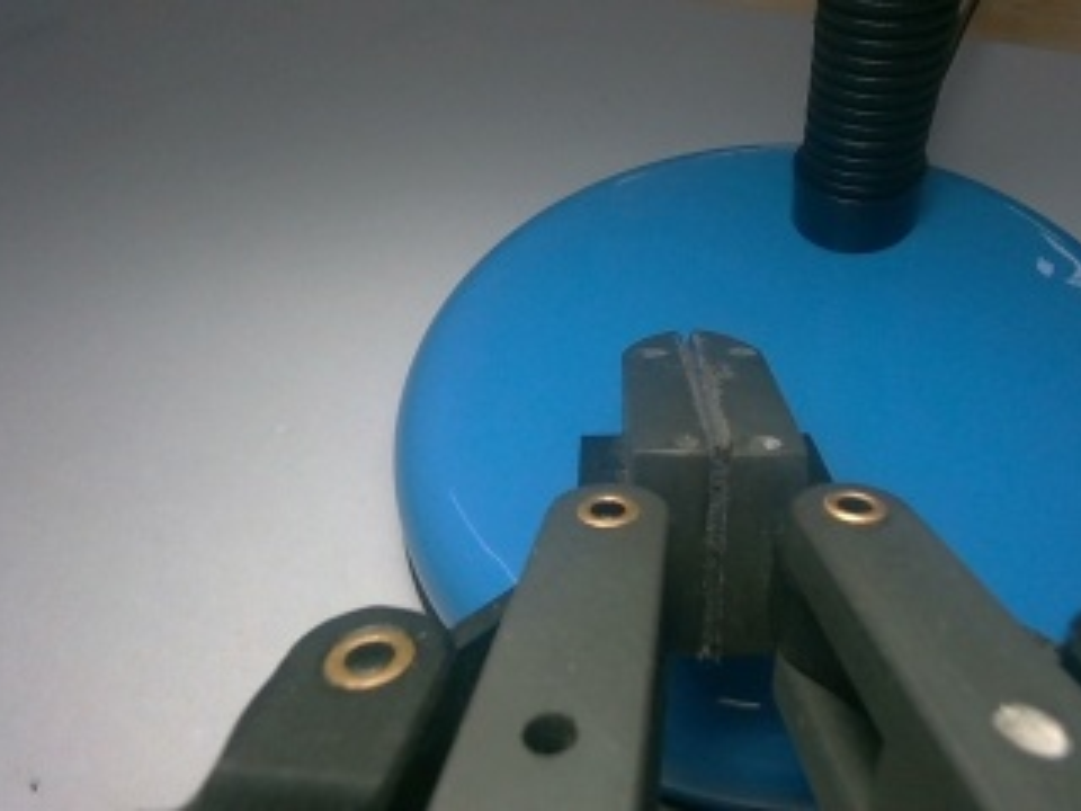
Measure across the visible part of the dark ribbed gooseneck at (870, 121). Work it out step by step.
Actual span ≈ 2.0 cm
Edges: (809, 113), (926, 130)
Apparent span = √((926 − 809)² + (130 − 113)²) = 118 px
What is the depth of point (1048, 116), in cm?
20.9
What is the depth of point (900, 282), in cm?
13.4
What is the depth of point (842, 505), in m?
0.071
